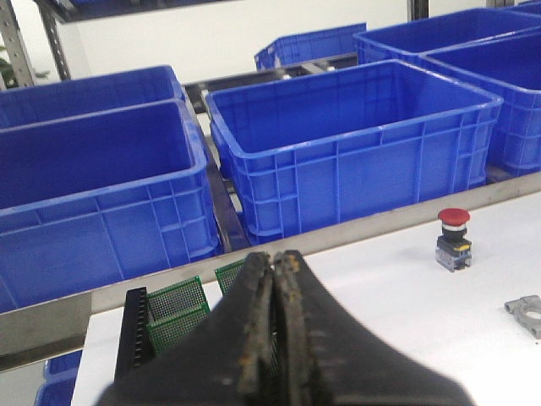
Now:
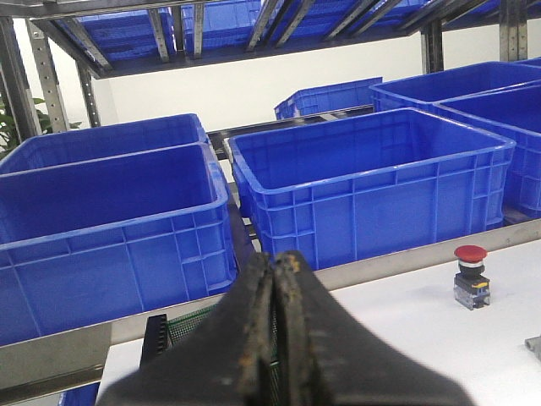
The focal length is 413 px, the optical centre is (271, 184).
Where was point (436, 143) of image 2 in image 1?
[422, 99]
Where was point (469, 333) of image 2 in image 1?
[450, 295]
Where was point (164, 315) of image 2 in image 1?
[144, 289]
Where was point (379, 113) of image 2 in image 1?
[363, 66]
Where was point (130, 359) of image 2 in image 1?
[111, 329]
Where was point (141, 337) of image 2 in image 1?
[121, 307]
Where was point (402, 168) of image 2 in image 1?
[388, 129]
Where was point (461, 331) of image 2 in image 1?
[442, 294]
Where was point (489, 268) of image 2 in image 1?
[470, 230]
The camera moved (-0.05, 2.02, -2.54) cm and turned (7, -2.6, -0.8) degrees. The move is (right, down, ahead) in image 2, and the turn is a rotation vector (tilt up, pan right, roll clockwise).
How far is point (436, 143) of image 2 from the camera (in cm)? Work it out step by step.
Same point in image 1: (422, 99)
Lens distortion: small
Corrected for the turn = (422, 99) rotated by (-7, 2.6, 0.8) degrees = (442, 152)
Disparity in y = 152 − 143 = 9 px, too small to triangulate
Estimated depth ≈ 86.1 cm
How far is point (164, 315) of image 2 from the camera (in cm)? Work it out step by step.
Same point in image 1: (144, 289)
Lens distortion: small
Corrected for the turn = (144, 289) rotated by (-7, 2.6, 0.8) degrees = (158, 341)
Disparity in y = 341 − 315 = 26 px
Pixels from centre = 341 − 184 = 157 px
Depth = (focal length × move down − pixels from centre × move ahead) / disparity = (413 × 2.02 − 157 × (-2.54)) / 26 = (834.26 − (-398.78)) / 26 = 1233.04 / 26 = 47.4 cm
